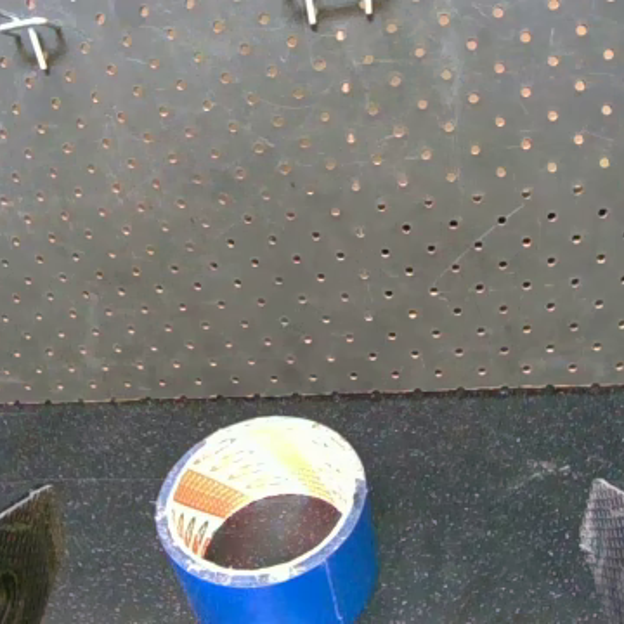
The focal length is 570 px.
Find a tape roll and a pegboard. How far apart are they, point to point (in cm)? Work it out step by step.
Tape roll: pixel (274, 460), depth ~ 28.8 cm
Pegboard: pixel (439, 196), depth ~ 30.1 cm
Offset in the image plane ~ 16.1 cm
Depth offset = 30.1 - 28.8 = 1.3 cm
Straight-line distance = sqrt(offset in the image plane**2 + depth offset**2) = sqrt(16.1**2 + 1.3**2) = 16.2 cm
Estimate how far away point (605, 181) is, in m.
0.284
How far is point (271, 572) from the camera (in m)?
0.202
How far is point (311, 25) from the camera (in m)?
0.280
